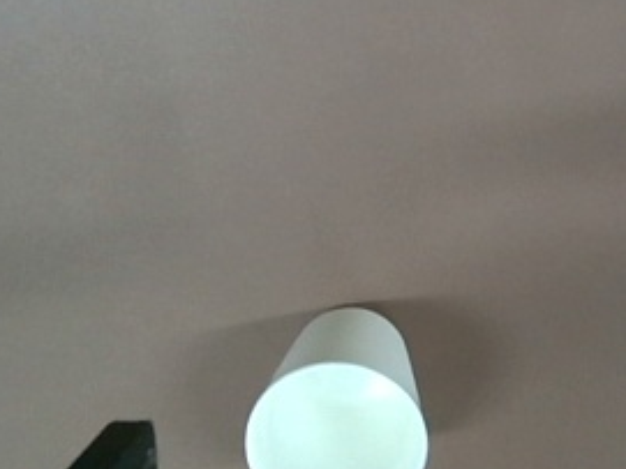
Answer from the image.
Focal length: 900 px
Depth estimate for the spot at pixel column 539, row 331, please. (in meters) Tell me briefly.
Close to 0.462m.
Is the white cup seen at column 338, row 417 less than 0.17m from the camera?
nope
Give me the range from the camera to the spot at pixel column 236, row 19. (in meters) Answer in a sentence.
That's 0.424m.
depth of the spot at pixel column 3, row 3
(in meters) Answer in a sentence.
It's roughly 0.433m from the lens.
